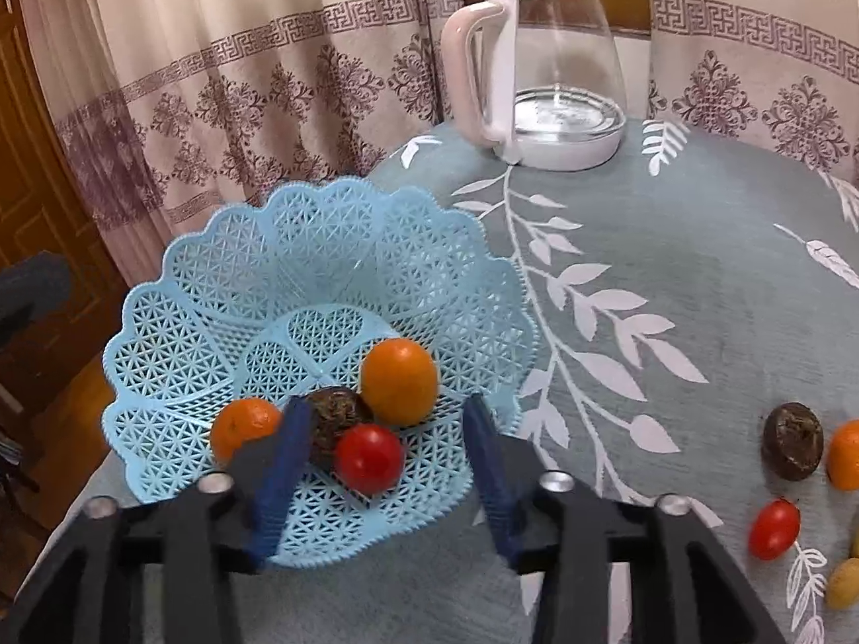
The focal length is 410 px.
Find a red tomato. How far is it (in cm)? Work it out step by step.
Position in the image: (369, 453)
Endpoints: (338, 442), (400, 474)
Span in the image = √((400 - 338)² + (474 - 442)²) = 70 px
Actual span ≈ 2.8 cm
Depth = focal length · actual span / span in the image = 410 · 2.8 / 70 = 16.4 cm
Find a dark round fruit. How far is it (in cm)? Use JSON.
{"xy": [340, 408], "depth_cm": 18.2}
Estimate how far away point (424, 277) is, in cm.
23.8
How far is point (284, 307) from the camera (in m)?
0.258
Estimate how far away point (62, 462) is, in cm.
106.7
